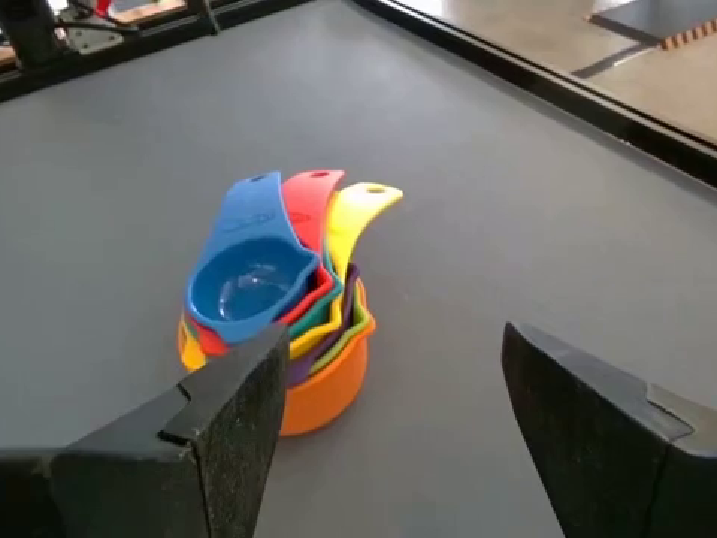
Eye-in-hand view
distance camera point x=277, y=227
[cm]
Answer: ~21.4 cm
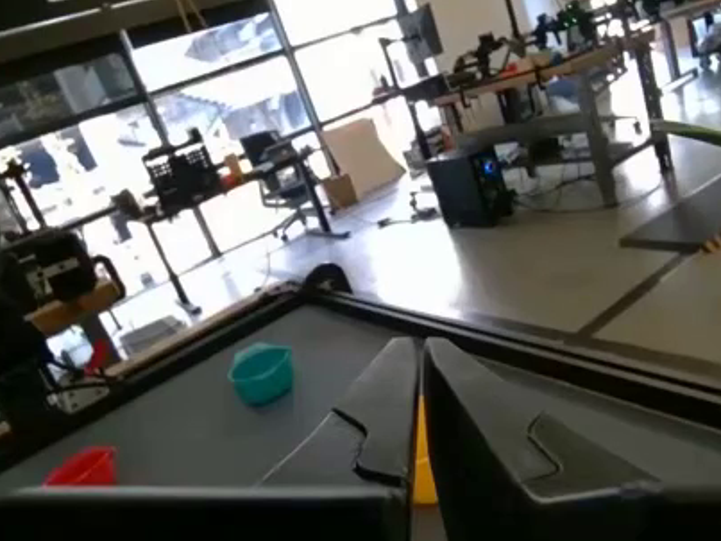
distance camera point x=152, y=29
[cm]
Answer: ~431.6 cm
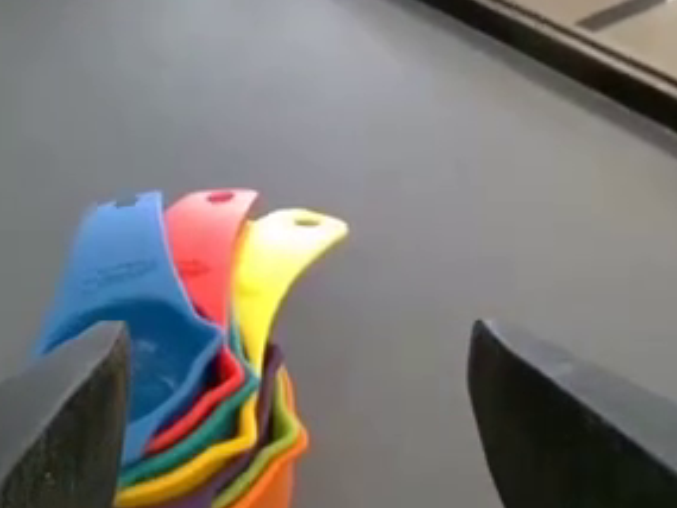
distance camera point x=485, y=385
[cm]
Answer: ~10.7 cm
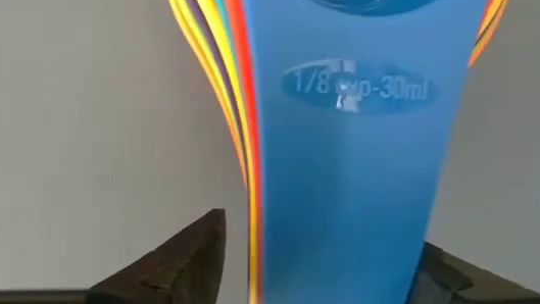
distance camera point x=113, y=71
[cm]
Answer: ~12.2 cm
